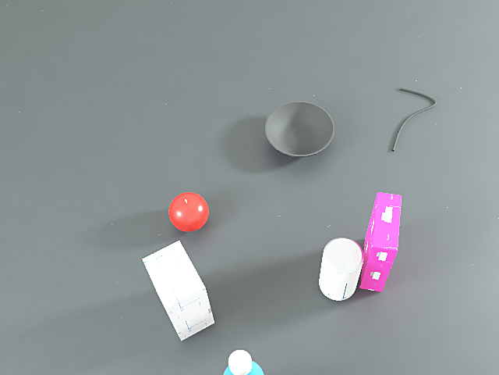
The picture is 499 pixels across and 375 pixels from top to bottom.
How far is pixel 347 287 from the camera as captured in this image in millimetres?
1005

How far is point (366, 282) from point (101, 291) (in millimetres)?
476

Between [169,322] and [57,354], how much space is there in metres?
0.198

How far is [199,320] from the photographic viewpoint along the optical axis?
3.286ft

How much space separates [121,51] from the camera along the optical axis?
140.7 cm

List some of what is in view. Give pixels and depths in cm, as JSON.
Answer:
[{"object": "bowl", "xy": [299, 129], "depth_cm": 125.8}, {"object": "box", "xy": [180, 290], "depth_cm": 91.0}]

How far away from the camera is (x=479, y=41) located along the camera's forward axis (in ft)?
4.520

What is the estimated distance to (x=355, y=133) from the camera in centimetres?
125.0

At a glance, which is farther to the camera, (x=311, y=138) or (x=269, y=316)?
(x=311, y=138)

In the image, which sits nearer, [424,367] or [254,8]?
[424,367]

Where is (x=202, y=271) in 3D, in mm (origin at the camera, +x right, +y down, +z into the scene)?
(-87, 154, 1097)

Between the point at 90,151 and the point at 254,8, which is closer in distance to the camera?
the point at 90,151

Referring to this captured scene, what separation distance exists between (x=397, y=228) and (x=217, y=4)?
81.0cm

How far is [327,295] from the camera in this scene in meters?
1.051

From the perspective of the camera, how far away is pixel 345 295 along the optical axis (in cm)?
103.8

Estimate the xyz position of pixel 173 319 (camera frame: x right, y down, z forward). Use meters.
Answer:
(-0.120, 0.207, 0.940)

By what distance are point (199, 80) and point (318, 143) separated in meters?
0.318

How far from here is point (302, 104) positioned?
1.251m
